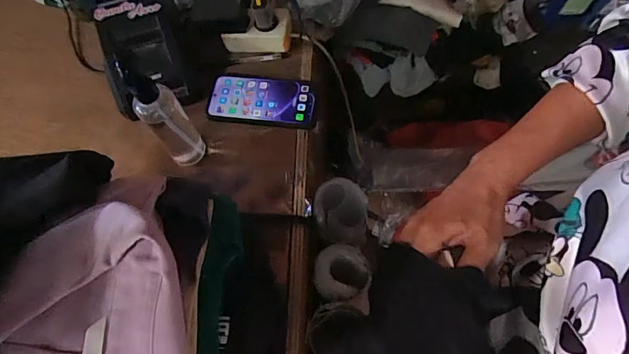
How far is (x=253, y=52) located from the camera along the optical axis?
0.65 m

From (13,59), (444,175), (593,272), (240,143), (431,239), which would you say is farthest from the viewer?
(444,175)

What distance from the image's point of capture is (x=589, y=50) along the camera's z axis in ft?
1.14

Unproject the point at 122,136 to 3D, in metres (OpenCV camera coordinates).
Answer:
(-0.286, -0.061, 0.599)

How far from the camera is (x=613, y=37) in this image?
345 mm

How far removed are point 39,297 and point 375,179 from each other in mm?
829

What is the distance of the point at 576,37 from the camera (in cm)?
92.3

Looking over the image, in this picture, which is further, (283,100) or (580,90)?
(283,100)

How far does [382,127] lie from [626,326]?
96.3 centimetres

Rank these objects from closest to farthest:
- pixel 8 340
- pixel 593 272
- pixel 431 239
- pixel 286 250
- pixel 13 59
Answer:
1. pixel 8 340
2. pixel 593 272
3. pixel 431 239
4. pixel 286 250
5. pixel 13 59

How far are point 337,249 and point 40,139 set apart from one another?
470mm

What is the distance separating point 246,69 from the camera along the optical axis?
2.146 feet

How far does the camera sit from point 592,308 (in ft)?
0.73

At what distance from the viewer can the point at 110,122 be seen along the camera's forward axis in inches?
24.33

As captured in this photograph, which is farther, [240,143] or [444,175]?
[444,175]

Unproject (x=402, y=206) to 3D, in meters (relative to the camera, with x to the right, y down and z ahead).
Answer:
(0.229, 0.076, 1.046)

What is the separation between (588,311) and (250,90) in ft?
1.69

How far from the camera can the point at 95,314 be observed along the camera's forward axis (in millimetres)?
209

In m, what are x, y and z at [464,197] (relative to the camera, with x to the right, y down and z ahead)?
(0.123, 0.017, 0.329)

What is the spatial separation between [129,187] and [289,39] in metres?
0.45

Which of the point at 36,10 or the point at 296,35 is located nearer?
the point at 296,35

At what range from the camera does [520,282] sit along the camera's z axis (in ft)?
1.18

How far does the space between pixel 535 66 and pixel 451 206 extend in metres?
0.79
